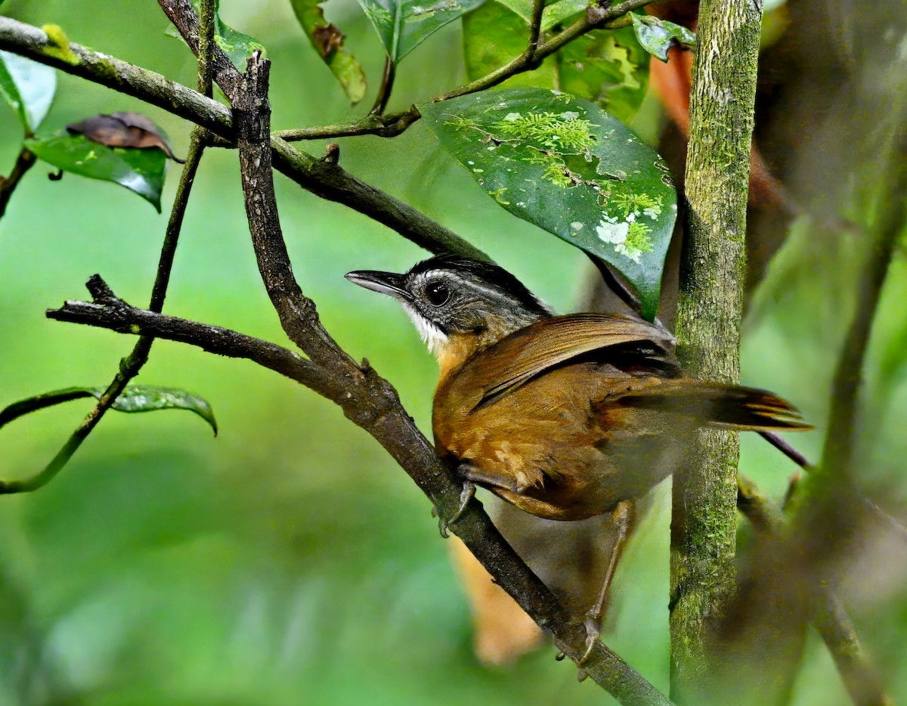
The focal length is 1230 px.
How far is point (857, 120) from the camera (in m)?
0.335
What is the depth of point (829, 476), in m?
0.309
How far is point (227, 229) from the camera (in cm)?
47.3
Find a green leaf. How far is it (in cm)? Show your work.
Location: (567, 175)
Endpoints: (453, 99), (668, 243)
Apparent span = sqrt((668 - 453)^2 + (243 - 99)^2) = 259 px
Actual span: about 7.3 cm
Distance from the camera = focal length * actual span / apparent span = 1230 * 7.3 / 259 = 34.7 cm
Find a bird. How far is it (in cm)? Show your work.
Location: (559, 396)
Endpoints: (345, 276), (806, 428)
Apparent span = sqrt((806 - 345)^2 + (428 - 276)^2) = 485 px
Actual span: about 14.4 cm
Distance from the camera = focal length * actual span / apparent span = 1230 * 14.4 / 485 = 36.5 cm
